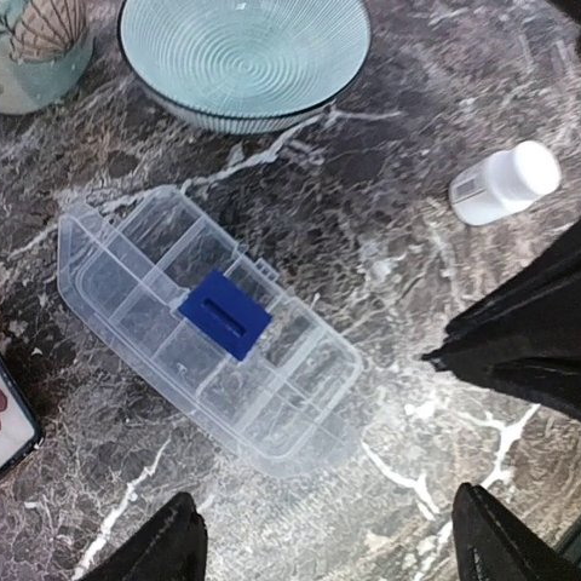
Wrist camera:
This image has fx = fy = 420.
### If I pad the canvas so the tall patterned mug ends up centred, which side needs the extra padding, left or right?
left

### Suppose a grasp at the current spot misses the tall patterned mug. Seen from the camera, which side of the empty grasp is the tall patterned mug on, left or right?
left

